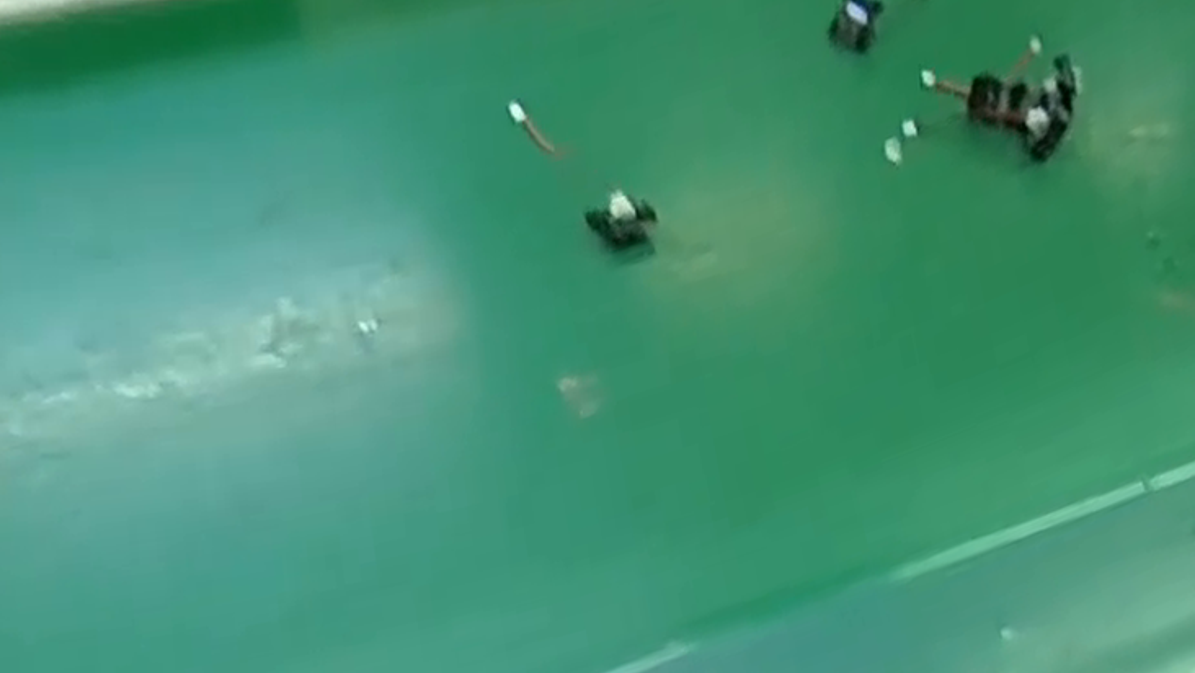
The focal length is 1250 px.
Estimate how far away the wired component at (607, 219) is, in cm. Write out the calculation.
Endpoints: (506, 108), (656, 224)
Actual span: about 7.5 cm
Span in pixels = sqrt((656 - 506)^2 + (224 - 108)^2) = 190 px
Distance from the camera = focal length * actual span / span in pixels = 1250 * 7.5 / 190 = 49.3 cm
